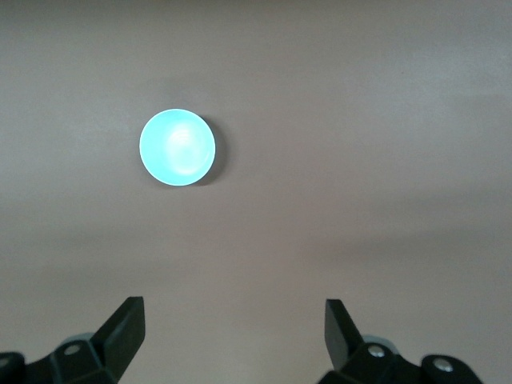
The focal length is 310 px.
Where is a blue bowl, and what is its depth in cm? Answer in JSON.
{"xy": [178, 147], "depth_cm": 51.9}
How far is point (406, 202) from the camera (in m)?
0.527
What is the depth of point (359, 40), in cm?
49.4
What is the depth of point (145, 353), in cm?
58.6
